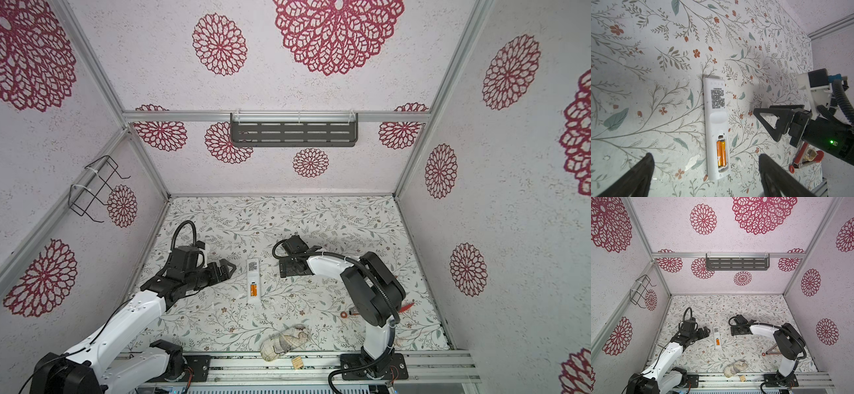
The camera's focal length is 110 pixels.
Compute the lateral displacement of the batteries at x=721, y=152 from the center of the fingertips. 1.1 inches to the right
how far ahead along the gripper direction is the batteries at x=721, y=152 3.3 inches
